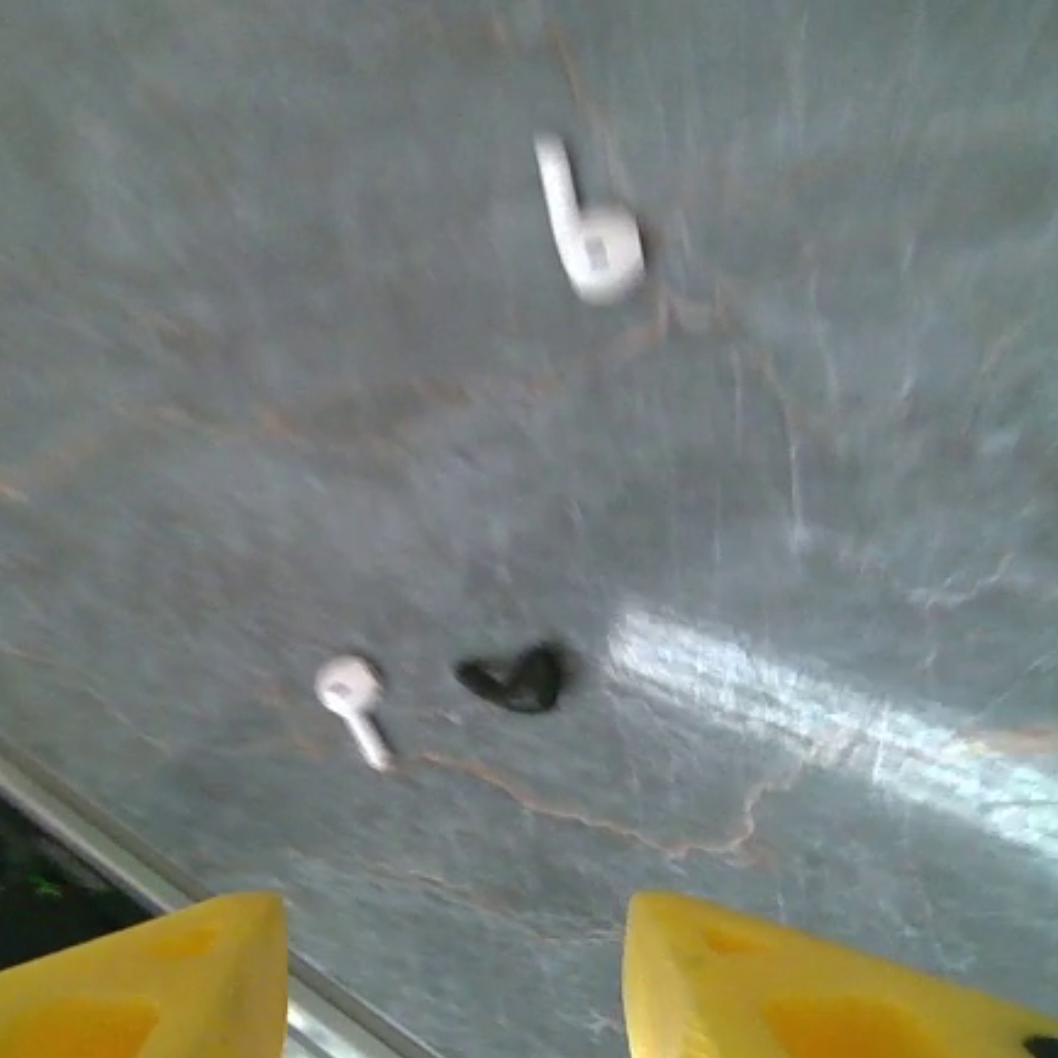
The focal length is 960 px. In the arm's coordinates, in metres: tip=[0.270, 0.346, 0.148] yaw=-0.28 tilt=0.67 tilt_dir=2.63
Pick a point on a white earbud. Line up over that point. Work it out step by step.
White earbud: pixel (586, 225)
Spot straight below the gripper: (845, 599)
Error right in the picture ≈ -0.060 m
Error up in the picture ≈ 0.071 m
Picture right, in the arm's axes = (cos(yaw), sin(yaw)) = (cos(-0.28), sin(-0.28)) = (0.961, -0.276)
Picture up, in the arm's axes = (-sin(yaw), cos(yaw)) = (0.276, 0.961)
Move = error right × picture right + error up × picture up = -0.060 × (0.961, -0.276) + 0.071 × (0.276, 0.961) = (-0.038, 0.085) m
Goal = tip + move = (0.270, 0.346) + (-0.038, 0.085) = (0.232, 0.431) m
Distance to move = √((-0.038)² + 0.085²) = 0.093 m
Lined up already (within 0.02 m)? 0.093 ≥ 0.02, so no
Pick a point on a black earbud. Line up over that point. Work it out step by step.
Black earbud: pixel (515, 676)
Spot straight below the gripper: (845, 599)
Error right in the picture ≈ -0.075 m
Error up in the picture ≈ -0.034 m
Picture right, in the arm's axes = (cos(yaw), sin(yaw)) = (cos(-0.28), sin(-0.28)) = (0.961, -0.276)
Picture up, in the arm's axes = (-sin(yaw), cos(yaw)) = (0.276, 0.961)
Move = error right × picture right + error up × picture up = -0.075 × (0.961, -0.276) + (-0.034) × (0.276, 0.961) = (-0.081, -0.012) m
Goal = tip + move = (0.270, 0.346) + (-0.081, -0.012) = (0.189, 0.334) m
Distance to move = √((-0.081)² + (-0.012)²) = 0.082 m
Lined up already (within 0.02 m)? 0.082 ≥ 0.02, so no
